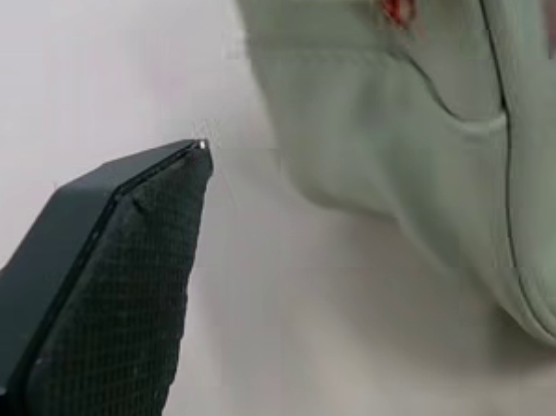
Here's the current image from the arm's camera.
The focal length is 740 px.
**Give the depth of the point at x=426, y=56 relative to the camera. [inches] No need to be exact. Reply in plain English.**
5 inches or so.

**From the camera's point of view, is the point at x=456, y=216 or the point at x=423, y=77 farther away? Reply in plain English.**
That's the point at x=456, y=216.

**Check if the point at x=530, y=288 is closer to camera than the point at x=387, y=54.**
no

